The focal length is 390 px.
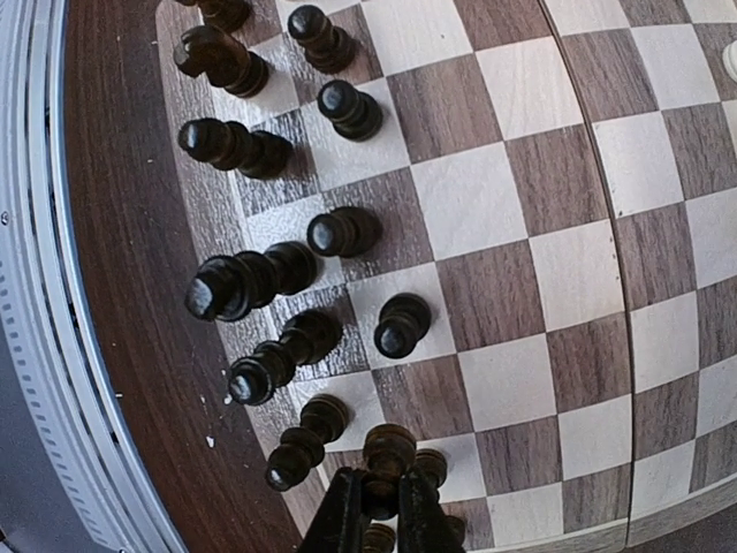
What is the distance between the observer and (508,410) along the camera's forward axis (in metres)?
0.121

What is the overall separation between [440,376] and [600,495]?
86 mm

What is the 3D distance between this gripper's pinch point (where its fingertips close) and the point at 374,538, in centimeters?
6.6

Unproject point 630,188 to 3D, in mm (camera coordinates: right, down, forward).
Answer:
(81, -27, 103)

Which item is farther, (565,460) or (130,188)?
(130,188)

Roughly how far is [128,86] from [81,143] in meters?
0.047

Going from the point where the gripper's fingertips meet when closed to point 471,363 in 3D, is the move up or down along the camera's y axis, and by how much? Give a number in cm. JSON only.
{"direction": "up", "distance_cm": 2.5}

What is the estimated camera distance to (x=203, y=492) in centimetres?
18.9

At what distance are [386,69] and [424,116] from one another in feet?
0.067

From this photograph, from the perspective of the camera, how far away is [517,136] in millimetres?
109

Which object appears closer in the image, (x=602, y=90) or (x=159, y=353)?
(x=602, y=90)

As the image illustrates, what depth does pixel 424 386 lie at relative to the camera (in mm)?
126

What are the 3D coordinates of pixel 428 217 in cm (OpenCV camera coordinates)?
(1.7, -1.7, 11.8)

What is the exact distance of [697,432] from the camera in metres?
0.107

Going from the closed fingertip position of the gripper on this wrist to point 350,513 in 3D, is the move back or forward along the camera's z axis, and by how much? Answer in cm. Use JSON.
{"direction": "back", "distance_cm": 2.2}

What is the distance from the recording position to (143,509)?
20.6cm

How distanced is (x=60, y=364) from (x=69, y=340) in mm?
26

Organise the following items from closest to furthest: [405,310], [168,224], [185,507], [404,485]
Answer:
1. [404,485]
2. [405,310]
3. [168,224]
4. [185,507]

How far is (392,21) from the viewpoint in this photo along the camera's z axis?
0.111 meters

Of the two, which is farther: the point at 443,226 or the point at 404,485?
the point at 443,226

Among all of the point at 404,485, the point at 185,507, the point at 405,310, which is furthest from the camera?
the point at 185,507

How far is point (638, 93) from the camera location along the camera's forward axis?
98 millimetres

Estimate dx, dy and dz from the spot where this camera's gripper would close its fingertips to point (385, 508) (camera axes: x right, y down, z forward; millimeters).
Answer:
(1, 2, -10)

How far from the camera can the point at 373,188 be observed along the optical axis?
12.0cm

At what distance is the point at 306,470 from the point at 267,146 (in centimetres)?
9.8

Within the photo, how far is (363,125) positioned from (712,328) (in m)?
0.139

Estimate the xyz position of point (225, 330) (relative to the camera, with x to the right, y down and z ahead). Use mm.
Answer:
(-56, 21, 139)
